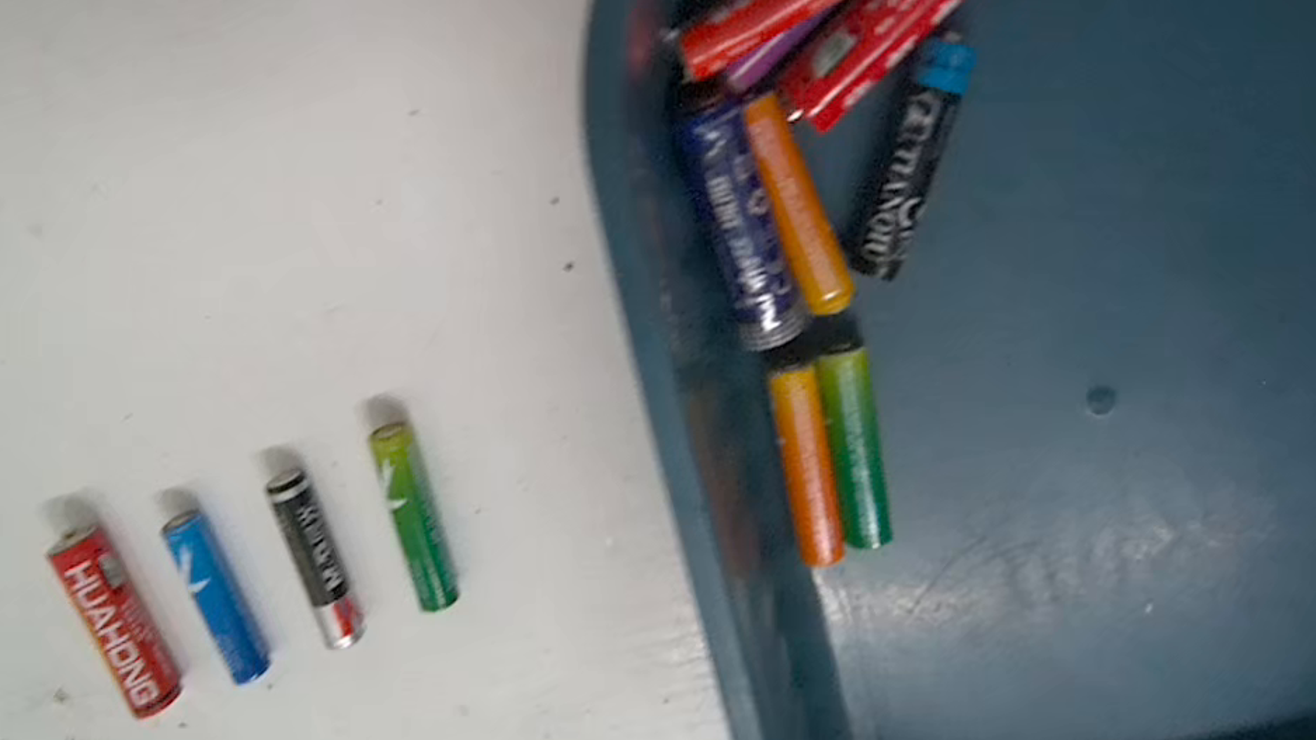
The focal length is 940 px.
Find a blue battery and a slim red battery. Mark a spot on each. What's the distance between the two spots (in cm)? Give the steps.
Blue battery: at (192, 539), depth ≈ 23.0 cm
Slim red battery: at (90, 562), depth ≈ 23.2 cm
Gap across the image ≈ 2.7 cm
Depth gap = 23.2 - 23.0 = 0.2 cm
Distance = sqrt(gap across the image^2 + depth gap^2) = sqrt(2.7^2 + 0.2^2) = 2.7 cm
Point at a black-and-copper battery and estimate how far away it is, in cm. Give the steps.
Location: (295, 499)
Edge pixels: (283, 473), (351, 644)
Size in pixels = sqrt((351 - 283)^2 + (644 - 473)^2) = 184 px
Real size ≈ 4.3 cm
Distance = focal length * real size / size in pixels = 940 * 4.3 / 184 = 22.0 cm
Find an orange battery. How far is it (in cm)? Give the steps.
Location: (810, 240)
Edge pixels: (755, 98), (836, 313)
Size in pixels = sqrt((836 - 755)^2 + (313 - 98)^2) = 230 px
Real size ≈ 4.2 cm
Distance = focal length * real size / size in pixels = 940 * 4.2 / 230 = 17.2 cm
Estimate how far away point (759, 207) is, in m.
0.179
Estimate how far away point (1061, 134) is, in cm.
18.0
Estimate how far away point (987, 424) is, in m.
0.199
